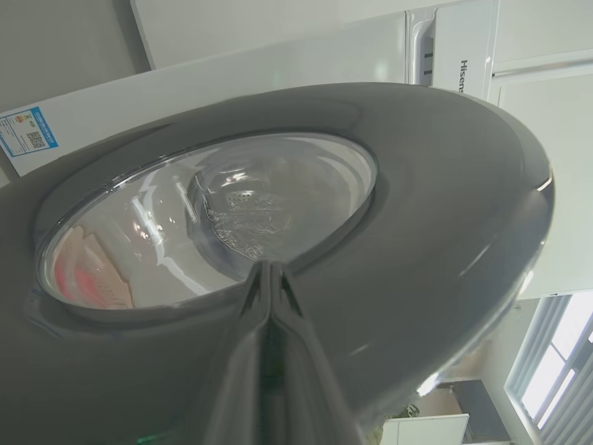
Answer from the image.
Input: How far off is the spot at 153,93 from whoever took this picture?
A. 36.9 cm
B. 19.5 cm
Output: A
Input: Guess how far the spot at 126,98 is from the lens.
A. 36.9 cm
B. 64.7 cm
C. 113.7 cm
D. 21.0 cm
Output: A
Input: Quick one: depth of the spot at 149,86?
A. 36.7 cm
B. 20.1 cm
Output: A
